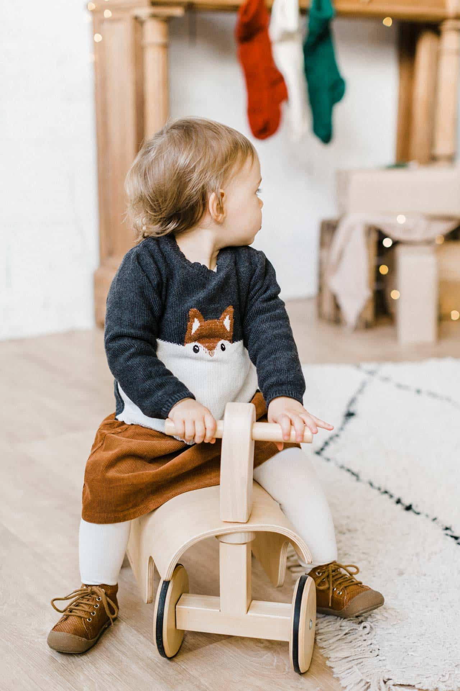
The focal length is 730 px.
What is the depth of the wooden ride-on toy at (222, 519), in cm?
78.9
